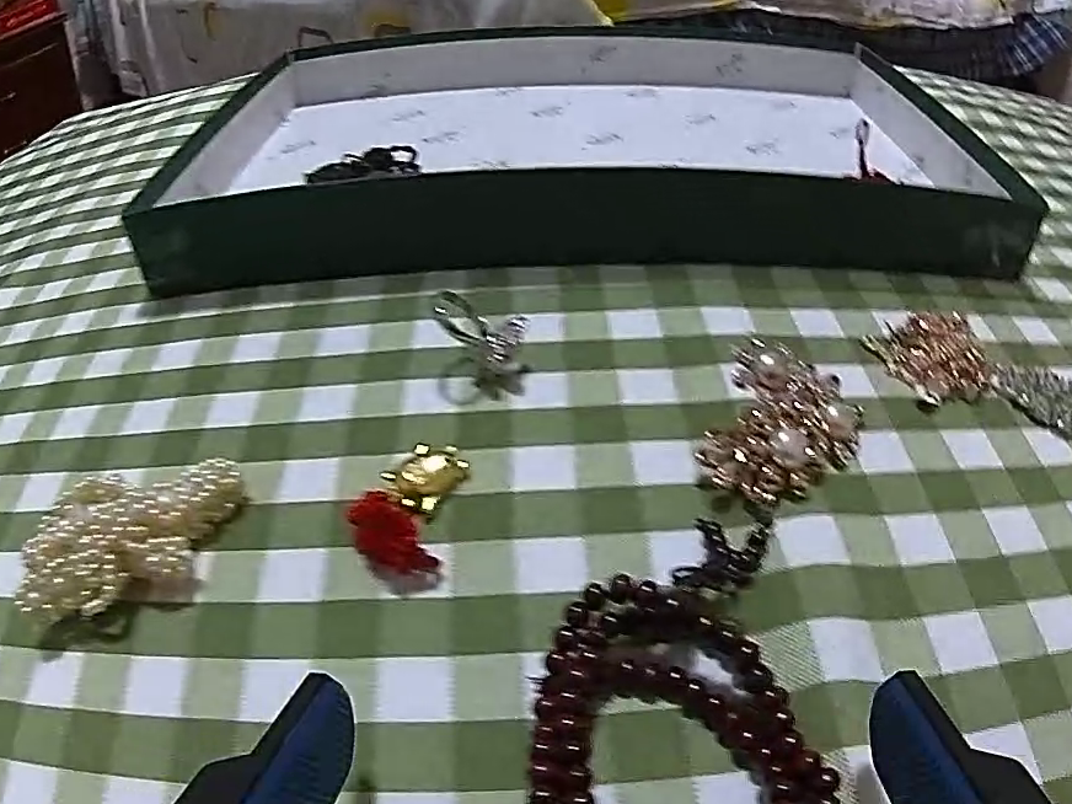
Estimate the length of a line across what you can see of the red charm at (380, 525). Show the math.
Real size ≈ 1.9 cm
Edges: (363, 494), (408, 573)
Apparent size = √((408 − 363)² + (573 − 494)²) = 91 px
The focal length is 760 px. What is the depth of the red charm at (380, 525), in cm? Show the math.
Distance from the camera = focal length × real size / apparent size = 760 × 1.9 / 91 = 15.9 cm
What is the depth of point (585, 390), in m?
0.199
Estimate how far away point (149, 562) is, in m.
0.140
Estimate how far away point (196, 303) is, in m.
0.227
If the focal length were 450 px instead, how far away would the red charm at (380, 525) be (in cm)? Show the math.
Distance from the camera = focal length × real size / apparent size = 450 × 1.9 / 91 = 9.4 cm
